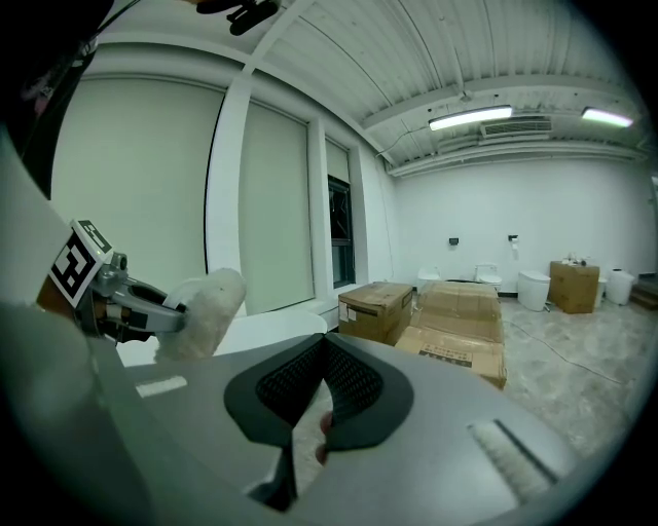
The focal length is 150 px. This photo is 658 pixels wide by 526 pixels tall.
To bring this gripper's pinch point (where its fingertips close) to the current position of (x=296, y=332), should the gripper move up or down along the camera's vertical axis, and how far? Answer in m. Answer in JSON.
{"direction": "down", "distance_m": 0.473}

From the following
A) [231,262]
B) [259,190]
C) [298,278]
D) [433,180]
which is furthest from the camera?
[433,180]

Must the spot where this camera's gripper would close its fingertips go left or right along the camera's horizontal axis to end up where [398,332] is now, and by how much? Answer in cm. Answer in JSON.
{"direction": "right", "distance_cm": 62.1}

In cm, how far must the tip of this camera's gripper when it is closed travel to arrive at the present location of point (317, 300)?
148.3

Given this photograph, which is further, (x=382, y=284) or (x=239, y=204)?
(x=382, y=284)

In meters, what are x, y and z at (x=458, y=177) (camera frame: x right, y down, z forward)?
(2.297, -1.443, 2.066)

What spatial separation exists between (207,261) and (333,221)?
1.56 metres

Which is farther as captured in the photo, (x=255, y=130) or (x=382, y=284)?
(x=382, y=284)

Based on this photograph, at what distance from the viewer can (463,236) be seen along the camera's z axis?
2.14m

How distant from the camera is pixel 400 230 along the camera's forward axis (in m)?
2.86

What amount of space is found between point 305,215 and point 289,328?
1.06 meters

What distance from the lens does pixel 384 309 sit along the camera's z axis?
101.5 centimetres

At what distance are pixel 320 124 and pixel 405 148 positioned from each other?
1762mm

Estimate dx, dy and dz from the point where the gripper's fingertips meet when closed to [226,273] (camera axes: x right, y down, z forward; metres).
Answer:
(-0.129, -0.033, 0.081)

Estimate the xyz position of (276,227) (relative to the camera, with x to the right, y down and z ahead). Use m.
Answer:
(-0.447, -0.273, 1.297)

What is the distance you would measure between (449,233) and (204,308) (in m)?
3.16

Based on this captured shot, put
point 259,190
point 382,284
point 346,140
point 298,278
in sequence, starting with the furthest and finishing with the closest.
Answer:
point 346,140, point 382,284, point 298,278, point 259,190

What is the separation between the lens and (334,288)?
1.95 metres

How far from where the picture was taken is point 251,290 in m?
1.15

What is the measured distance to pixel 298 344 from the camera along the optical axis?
0.09m

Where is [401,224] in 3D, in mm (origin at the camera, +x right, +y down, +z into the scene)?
(1445, -676, 2832)

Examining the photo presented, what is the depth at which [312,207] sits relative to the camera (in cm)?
153.0

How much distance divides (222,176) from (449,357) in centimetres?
160.1

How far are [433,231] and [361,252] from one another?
5.122 feet

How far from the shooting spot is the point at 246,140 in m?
1.05

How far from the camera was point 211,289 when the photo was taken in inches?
6.31

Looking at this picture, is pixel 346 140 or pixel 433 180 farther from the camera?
pixel 433 180
